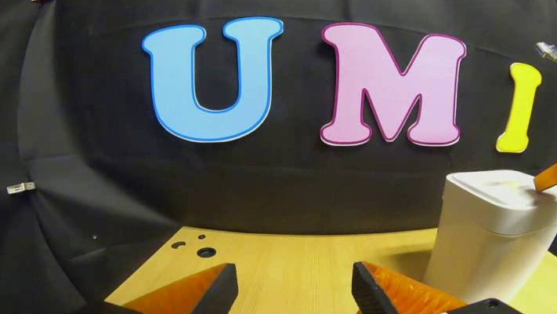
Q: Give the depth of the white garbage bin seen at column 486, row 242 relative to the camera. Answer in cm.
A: The camera is 23.6 cm from the white garbage bin seen at column 486, row 242.
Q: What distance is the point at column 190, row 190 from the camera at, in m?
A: The point at column 190, row 190 sits about 0.623 m away.
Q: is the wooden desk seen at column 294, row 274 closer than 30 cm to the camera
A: No.
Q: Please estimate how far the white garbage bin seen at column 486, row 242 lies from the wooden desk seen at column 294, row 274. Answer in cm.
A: Around 41.3 cm.
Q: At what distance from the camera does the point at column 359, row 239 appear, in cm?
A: 65.5 cm.
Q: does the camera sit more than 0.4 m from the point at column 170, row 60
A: Yes.
